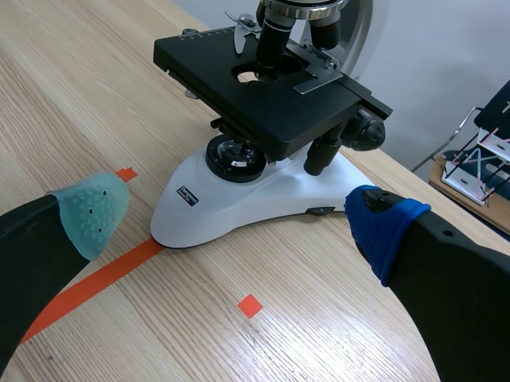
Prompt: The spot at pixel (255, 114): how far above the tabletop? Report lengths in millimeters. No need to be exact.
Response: roughly 185 millimeters

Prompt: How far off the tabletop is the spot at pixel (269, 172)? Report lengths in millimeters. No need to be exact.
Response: roughly 76 millimeters

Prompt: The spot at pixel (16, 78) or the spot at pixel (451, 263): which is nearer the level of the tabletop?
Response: the spot at pixel (16, 78)

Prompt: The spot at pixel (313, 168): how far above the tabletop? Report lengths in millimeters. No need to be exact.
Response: roughly 99 millimeters

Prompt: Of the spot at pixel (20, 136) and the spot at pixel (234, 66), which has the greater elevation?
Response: the spot at pixel (234, 66)

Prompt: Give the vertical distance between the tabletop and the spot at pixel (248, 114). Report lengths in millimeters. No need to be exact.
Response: roughly 185 millimeters

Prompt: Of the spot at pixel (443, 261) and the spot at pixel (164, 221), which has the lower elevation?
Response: the spot at pixel (164, 221)

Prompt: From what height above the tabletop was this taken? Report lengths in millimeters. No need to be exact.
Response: roughly 310 millimeters

